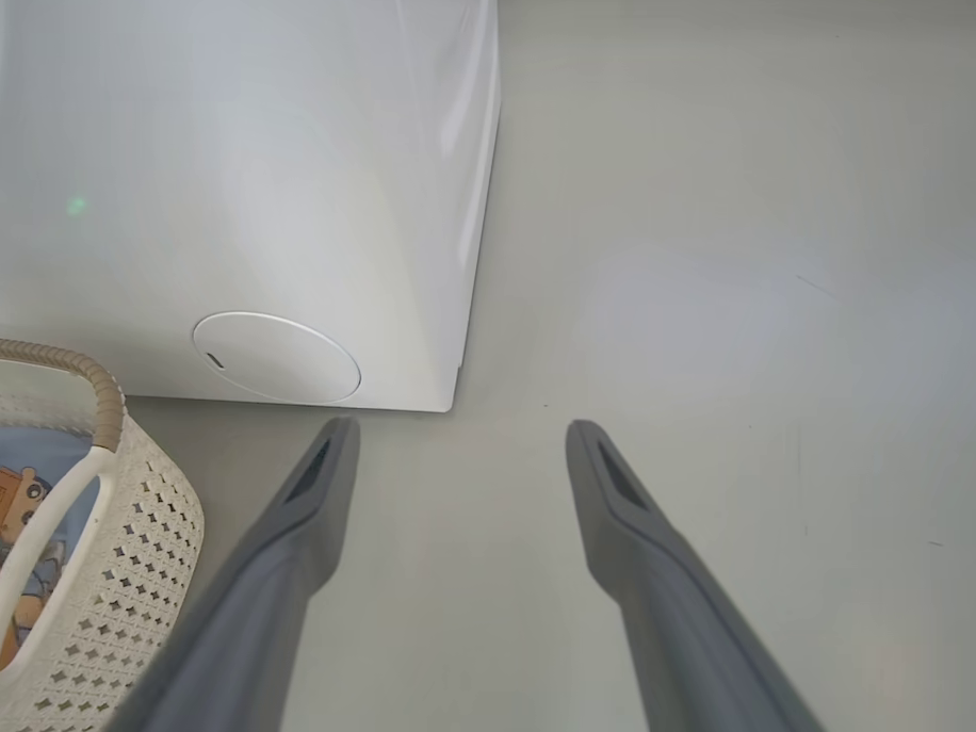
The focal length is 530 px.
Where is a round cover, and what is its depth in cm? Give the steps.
Position in the image: (275, 357)
Endpoints: (193, 330), (359, 386)
Span in pixels = √((359 - 193)² + (386 - 330)²) = 175 px
Physical span ≈ 10.3 cm
Depth = focal length · physical span / span in pixels = 530 · 10.3 / 175 = 31.2 cm
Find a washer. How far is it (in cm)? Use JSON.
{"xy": [190, 177], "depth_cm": 20.8}
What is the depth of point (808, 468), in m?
0.325
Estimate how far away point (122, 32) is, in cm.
16.1
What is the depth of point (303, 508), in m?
0.075
